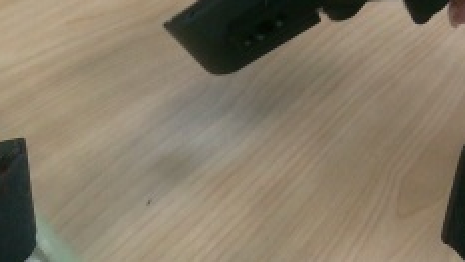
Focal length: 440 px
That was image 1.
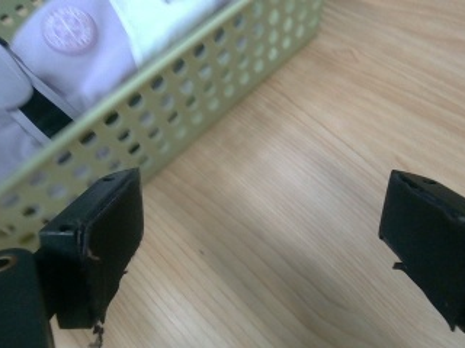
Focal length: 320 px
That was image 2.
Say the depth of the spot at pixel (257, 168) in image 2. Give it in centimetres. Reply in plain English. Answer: About 21.4 cm from the camera.
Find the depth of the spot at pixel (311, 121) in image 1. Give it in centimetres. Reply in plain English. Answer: The camera is 26.5 cm from the spot at pixel (311, 121) in image 1.
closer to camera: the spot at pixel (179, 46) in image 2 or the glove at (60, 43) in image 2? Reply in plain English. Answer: Pretty sure it's the spot at pixel (179, 46) in image 2.
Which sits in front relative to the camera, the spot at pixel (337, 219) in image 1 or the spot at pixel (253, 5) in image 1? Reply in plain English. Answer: It's the spot at pixel (253, 5) in image 1.
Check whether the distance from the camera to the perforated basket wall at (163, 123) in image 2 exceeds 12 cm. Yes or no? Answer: Yes
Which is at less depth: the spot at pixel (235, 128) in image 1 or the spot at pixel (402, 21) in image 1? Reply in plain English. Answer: Pretty sure it's the spot at pixel (235, 128) in image 1.
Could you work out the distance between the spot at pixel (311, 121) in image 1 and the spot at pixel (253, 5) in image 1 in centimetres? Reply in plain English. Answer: It comes to 15.4 cm.
